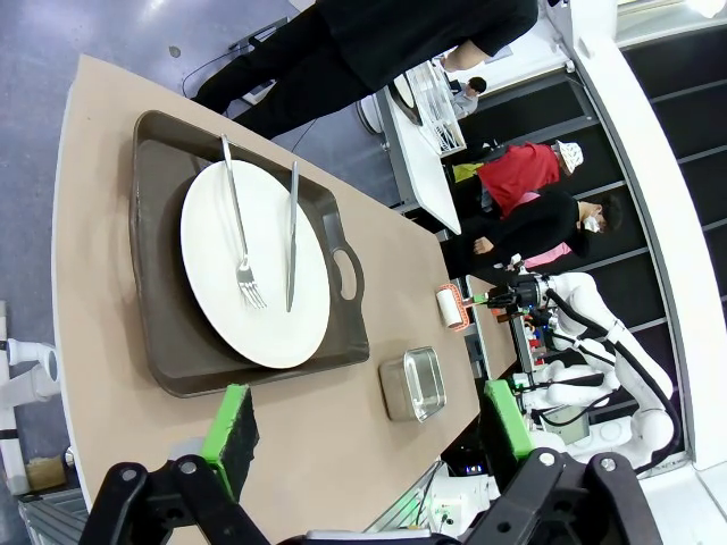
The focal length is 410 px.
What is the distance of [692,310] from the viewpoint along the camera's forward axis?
315.7cm

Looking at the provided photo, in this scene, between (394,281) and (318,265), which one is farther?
(394,281)

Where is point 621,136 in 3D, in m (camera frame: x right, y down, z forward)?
(2.672, -1.462, 3.495)

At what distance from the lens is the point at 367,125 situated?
3.408m

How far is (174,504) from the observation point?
8.9 centimetres

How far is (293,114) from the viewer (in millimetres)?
1249

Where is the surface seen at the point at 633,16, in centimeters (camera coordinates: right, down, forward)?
(298.1, -288.9, 316.3)

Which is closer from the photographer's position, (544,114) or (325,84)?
(325,84)

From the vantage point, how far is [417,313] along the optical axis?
3.113 feet

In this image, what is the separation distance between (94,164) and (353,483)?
1.669 ft

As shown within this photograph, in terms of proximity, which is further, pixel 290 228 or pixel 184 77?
pixel 184 77

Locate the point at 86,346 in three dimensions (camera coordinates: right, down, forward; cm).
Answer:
(-21.8, 5.4, 27.4)

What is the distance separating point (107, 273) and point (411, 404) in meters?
0.501

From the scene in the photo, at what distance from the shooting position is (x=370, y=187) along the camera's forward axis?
10.053ft

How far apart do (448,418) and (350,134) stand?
253.0cm

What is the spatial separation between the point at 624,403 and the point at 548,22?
14.118ft

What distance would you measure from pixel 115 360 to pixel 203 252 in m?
0.148

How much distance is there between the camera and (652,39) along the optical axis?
3.206 metres

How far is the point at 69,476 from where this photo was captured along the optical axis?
0.804m

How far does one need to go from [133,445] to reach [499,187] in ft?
8.895

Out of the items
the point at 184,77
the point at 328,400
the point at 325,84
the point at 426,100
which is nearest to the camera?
the point at 328,400

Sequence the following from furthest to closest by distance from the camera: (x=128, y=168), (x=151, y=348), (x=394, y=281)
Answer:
(x=394, y=281)
(x=128, y=168)
(x=151, y=348)

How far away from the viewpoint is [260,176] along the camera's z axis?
513mm
